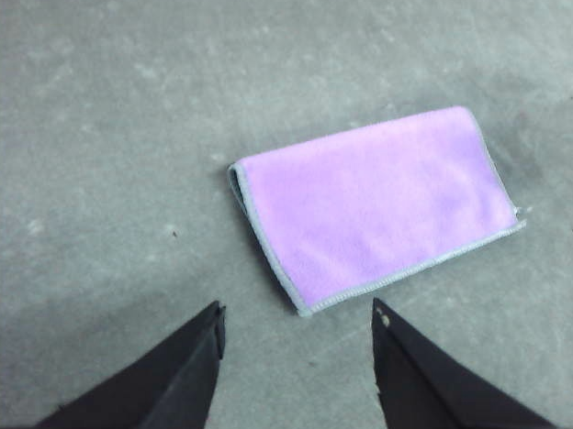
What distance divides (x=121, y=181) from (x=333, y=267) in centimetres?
15.8

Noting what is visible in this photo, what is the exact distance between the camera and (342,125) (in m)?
0.366

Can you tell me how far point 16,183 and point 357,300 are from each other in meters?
0.238

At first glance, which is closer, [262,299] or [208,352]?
[208,352]

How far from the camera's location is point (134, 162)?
0.299 m

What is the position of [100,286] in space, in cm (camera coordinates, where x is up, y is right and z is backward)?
(-4.4, -11.2, -25.7)

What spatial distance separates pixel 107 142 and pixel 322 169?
15.8 centimetres

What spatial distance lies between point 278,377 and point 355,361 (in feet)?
0.176

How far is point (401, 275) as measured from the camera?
1.025 feet

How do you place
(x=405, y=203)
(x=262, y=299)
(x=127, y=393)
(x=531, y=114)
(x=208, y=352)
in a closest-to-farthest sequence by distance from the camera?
(x=127, y=393) < (x=208, y=352) < (x=262, y=299) < (x=405, y=203) < (x=531, y=114)

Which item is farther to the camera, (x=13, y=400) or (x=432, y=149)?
(x=432, y=149)

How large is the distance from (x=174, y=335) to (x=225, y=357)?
0.165 metres

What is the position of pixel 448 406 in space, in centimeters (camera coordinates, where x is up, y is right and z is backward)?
(-3.4, 2.9, -7.5)

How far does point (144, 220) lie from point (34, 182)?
72 millimetres

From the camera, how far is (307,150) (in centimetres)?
32.5

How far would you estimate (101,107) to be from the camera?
311 millimetres

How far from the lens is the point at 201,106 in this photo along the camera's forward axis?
0.335 meters

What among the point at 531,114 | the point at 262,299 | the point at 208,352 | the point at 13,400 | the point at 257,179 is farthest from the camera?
the point at 531,114

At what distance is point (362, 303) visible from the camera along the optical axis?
0.972 ft

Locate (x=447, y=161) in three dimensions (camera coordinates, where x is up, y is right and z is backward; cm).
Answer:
(4.7, 14.4, -37.1)

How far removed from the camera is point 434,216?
34.3 centimetres

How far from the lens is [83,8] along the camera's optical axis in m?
0.347
